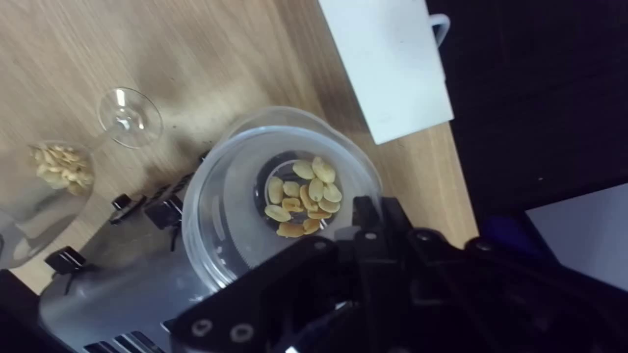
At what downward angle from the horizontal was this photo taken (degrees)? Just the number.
57
